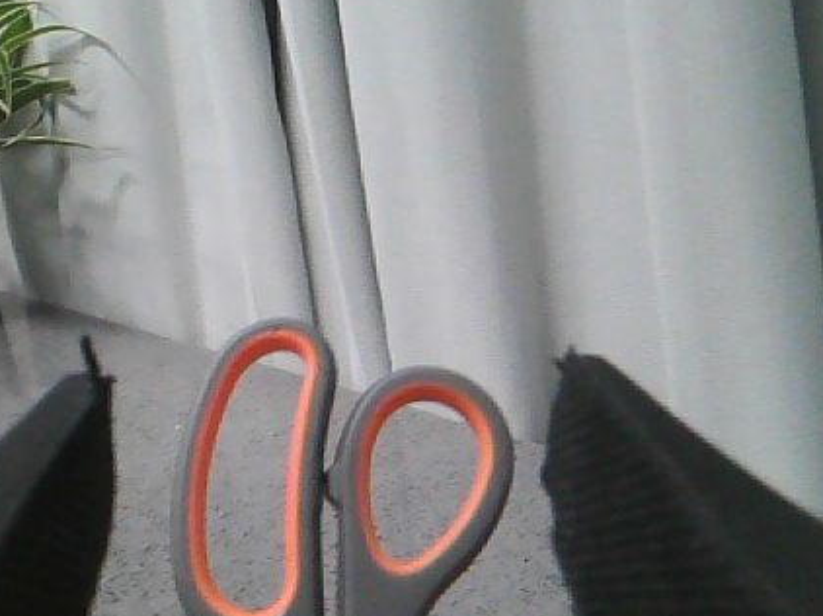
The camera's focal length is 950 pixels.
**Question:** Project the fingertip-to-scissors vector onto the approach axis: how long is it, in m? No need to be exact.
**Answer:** 0.06

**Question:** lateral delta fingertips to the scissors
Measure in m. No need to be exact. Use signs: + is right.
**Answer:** 0.01

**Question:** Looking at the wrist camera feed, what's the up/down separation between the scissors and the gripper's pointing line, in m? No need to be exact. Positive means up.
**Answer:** -0.08

